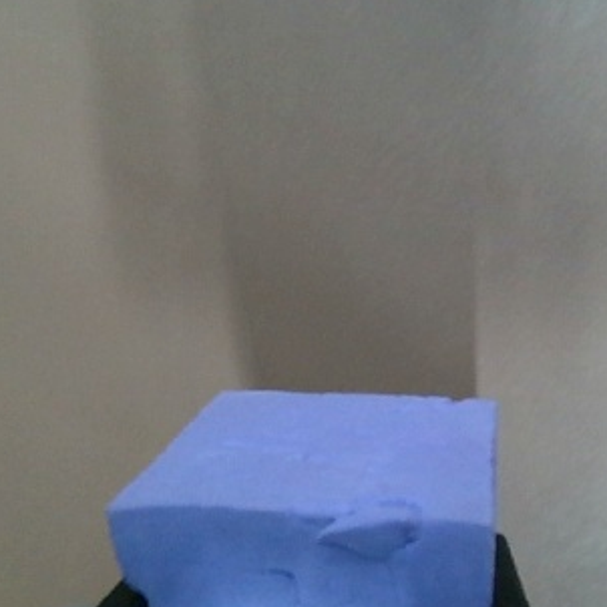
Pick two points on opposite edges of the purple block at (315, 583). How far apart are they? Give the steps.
True size ≈ 5.8 cm
Edge pixels: (131, 583), (491, 583)
Size in pixels = 491 - 131 = 360 px
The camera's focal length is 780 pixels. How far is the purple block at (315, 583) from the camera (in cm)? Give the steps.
Distance from the camera = focal length · true size / size in pixels = 780 · 5.8 / 360 = 12.6 cm
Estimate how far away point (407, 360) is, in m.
0.221
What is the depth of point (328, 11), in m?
0.213
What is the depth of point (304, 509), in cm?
11.7
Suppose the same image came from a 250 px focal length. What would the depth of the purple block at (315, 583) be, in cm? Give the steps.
Distance from the camera = focal length · true size / size in pixels = 250 · 5.8 / 360 = 4.0 cm
